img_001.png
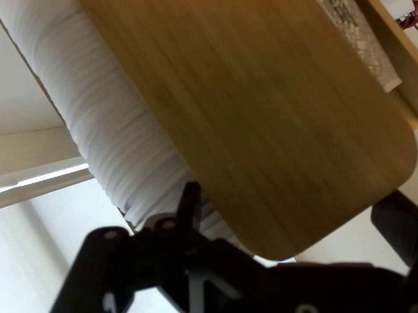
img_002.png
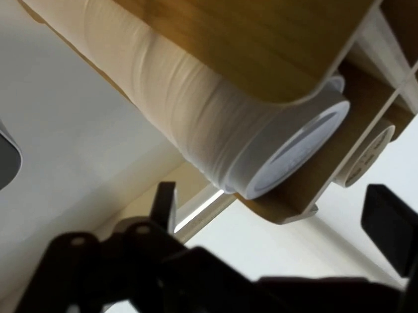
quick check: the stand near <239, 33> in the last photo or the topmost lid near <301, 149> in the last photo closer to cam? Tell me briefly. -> It looks like the stand is nearer.
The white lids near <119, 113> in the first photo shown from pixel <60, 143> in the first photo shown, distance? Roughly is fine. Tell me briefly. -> That's roughly 805mm.
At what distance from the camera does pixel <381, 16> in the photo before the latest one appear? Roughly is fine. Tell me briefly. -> 188mm, roughly.
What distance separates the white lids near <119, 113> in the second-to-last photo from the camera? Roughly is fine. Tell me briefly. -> 165mm or so.
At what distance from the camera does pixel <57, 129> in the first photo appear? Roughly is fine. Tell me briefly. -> The depth is 906mm.
